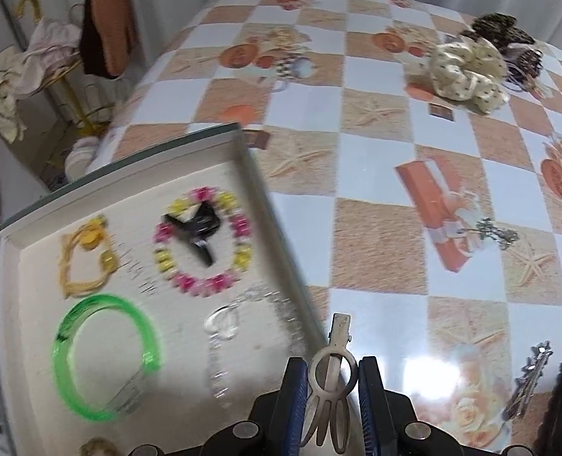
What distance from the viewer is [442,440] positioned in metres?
0.061

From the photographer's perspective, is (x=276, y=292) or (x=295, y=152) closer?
(x=276, y=292)

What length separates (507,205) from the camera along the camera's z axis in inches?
9.00

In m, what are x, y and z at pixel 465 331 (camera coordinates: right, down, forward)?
(0.118, 0.064, 0.182)

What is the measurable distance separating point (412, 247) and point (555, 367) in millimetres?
144

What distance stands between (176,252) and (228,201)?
0.156 feet

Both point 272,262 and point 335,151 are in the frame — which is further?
point 335,151

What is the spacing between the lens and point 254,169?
20.4 cm

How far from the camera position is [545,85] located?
0.335 meters

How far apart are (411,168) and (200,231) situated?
16.5cm

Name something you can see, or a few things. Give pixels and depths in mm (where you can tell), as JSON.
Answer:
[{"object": "tray", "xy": [244, 168]}, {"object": "green bangle", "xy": [104, 357]}, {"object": "cream hair clip", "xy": [331, 378], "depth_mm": 120}]

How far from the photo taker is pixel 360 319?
0.190 m

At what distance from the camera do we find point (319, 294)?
0.653 ft

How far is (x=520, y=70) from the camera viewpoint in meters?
0.325

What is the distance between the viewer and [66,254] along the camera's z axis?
209 mm

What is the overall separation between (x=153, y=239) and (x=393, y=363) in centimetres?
17.3

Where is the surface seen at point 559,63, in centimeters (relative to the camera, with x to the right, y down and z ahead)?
(46.4, -32.8, 38.2)

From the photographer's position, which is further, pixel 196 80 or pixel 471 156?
pixel 196 80
